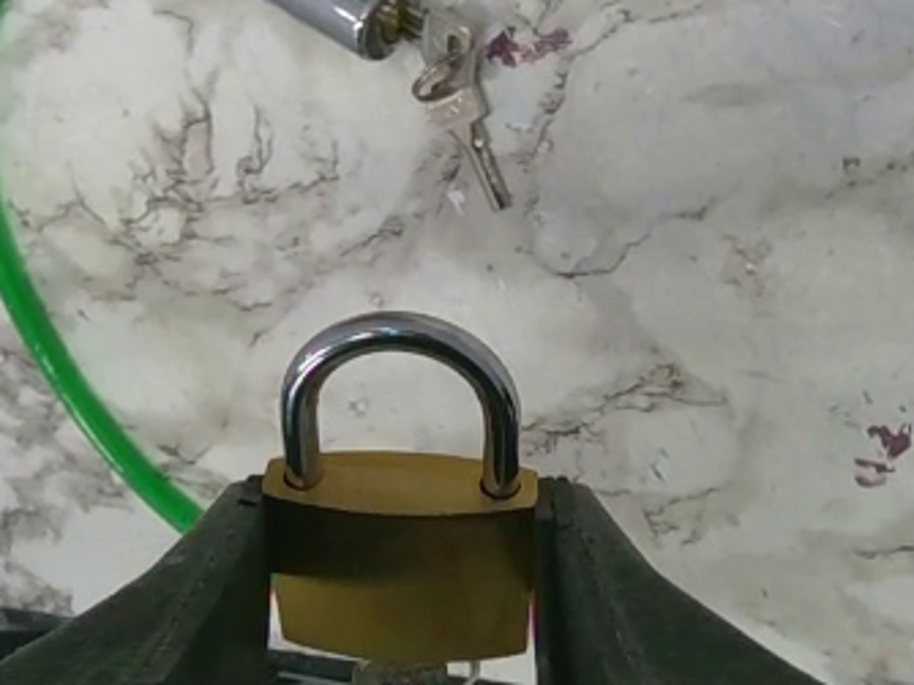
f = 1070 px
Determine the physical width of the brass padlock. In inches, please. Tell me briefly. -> About 1.4 inches.
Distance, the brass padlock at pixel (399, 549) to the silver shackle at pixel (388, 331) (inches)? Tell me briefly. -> The distance is about 1.2 inches.
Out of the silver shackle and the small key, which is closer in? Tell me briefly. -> the silver shackle
